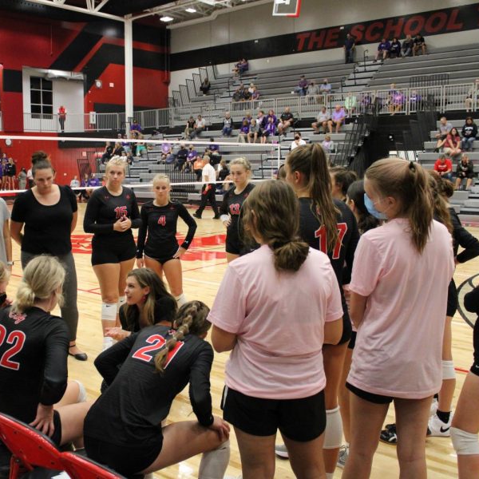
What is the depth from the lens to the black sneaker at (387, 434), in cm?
368.0
